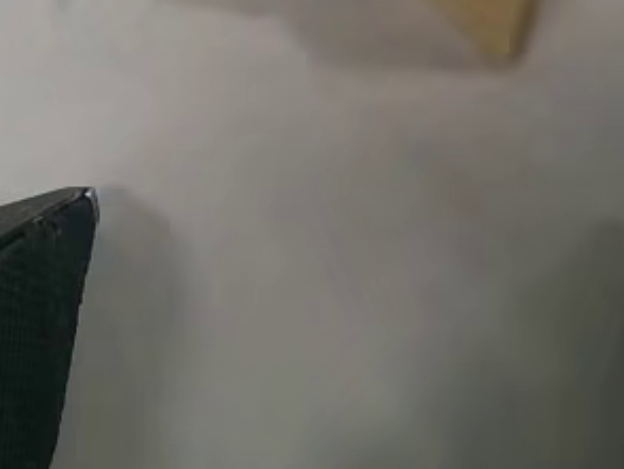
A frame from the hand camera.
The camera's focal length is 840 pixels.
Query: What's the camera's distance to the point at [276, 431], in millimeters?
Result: around 88 millimeters
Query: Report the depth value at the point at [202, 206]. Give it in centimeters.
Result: around 10.3 centimeters
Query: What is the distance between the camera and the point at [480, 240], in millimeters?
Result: around 100 millimeters
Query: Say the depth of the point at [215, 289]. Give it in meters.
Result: around 0.097 meters
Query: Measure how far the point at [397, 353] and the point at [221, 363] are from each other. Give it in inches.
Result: around 0.8 inches
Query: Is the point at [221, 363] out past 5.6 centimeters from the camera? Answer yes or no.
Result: yes
